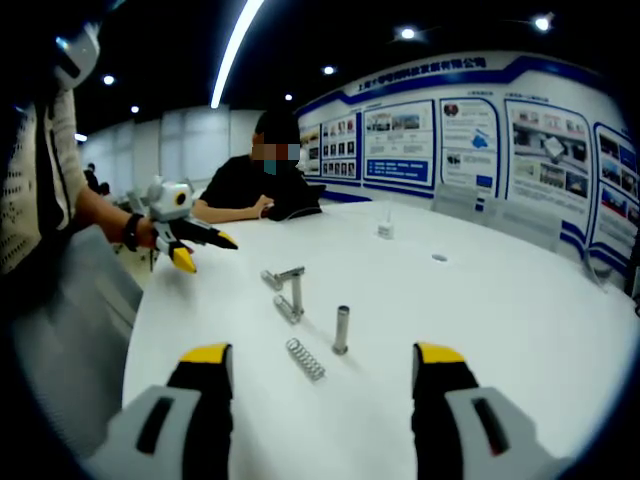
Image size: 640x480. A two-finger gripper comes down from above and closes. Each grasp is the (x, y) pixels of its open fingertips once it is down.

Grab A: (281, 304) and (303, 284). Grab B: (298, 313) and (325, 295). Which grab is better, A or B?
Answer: A

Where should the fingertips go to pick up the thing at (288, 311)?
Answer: [[284, 293], [309, 297]]

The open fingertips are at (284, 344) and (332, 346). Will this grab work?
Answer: No

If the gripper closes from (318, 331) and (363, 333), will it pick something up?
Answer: Yes

